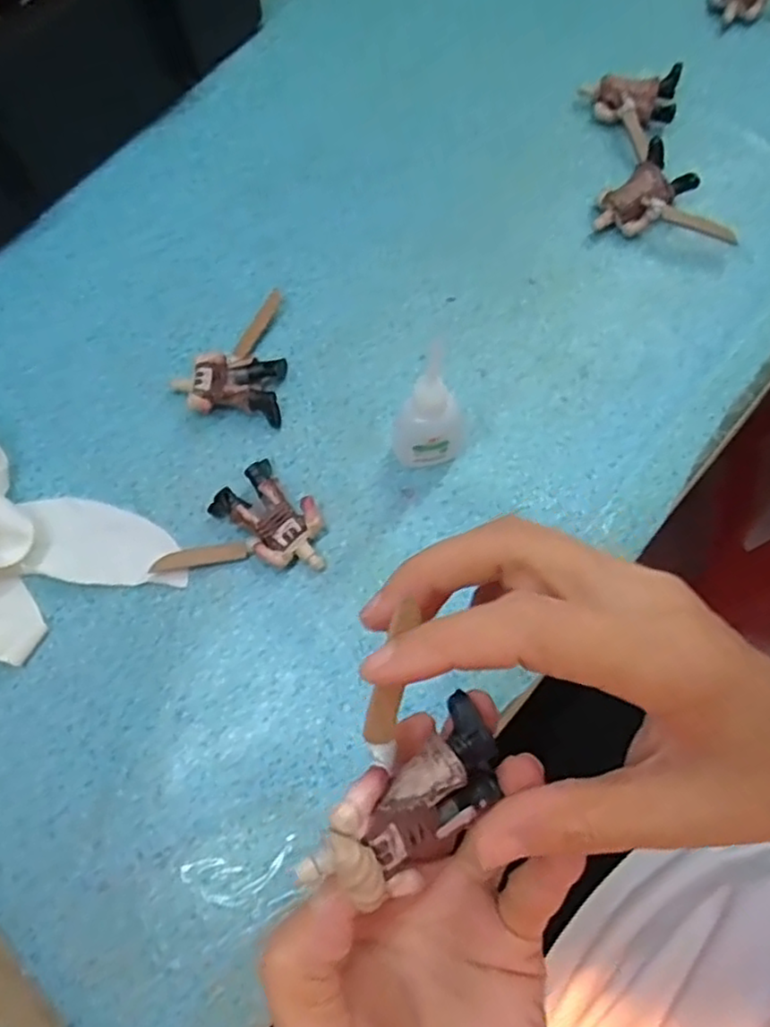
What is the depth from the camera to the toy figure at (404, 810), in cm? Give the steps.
Opposite edges: (302, 885), (479, 708)
Actual size across the line of sight: about 6.6 cm
Size in the image = sqrt((479 - 302)^2 + (885 - 708)^2) = 250 px
Focal length: about 670 px
Depth = focal length * actual size / size in the image = 670 * 6.6 / 250 = 17.7 cm
